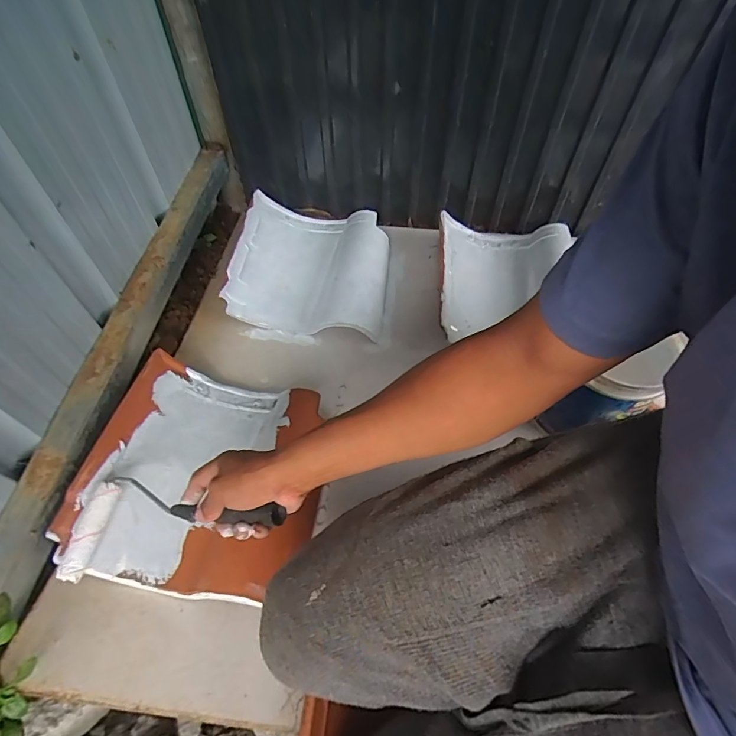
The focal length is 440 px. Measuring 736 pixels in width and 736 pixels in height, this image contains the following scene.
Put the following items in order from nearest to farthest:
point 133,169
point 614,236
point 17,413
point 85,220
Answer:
point 614,236, point 17,413, point 85,220, point 133,169

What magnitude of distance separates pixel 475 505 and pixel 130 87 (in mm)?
825

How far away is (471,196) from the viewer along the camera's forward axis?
1.004 meters

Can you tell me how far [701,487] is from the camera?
0.677 ft

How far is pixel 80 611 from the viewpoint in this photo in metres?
0.517

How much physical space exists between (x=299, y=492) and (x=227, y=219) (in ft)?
2.873

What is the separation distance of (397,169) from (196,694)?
1.014 m

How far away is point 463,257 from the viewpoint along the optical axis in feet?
3.065

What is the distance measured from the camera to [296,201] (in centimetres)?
104.1

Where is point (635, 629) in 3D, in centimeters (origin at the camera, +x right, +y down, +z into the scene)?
(19.4, 18.9, 31.9)

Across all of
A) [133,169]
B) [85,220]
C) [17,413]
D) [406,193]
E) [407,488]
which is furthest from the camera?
[406,193]

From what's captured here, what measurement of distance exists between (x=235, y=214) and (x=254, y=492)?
0.889 metres

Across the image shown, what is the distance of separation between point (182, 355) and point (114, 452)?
23.6 cm

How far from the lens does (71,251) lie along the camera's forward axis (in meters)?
0.632

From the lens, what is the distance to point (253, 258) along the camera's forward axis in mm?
897

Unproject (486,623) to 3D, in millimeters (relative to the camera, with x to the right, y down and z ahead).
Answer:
(91, 195, 338)

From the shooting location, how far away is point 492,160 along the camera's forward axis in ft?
3.056

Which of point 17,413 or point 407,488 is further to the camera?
point 17,413

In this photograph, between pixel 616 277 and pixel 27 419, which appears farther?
pixel 27 419

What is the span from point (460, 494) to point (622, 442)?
0.140 m

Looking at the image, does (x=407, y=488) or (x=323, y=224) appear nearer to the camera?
(x=407, y=488)

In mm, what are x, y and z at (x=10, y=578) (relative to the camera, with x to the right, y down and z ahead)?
(-401, 237, 497)

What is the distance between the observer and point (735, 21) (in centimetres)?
19.5
